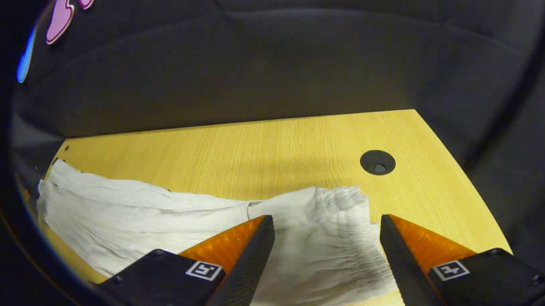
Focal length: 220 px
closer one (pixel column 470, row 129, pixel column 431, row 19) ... Pixel column 431, row 19
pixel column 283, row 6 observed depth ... 18.1 cm
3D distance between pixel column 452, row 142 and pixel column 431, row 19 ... 34.7 cm
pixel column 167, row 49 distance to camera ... 22.9 cm
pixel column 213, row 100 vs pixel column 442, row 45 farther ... Pixel column 213, row 100
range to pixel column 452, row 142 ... 36.8 cm
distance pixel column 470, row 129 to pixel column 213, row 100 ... 54.7 cm
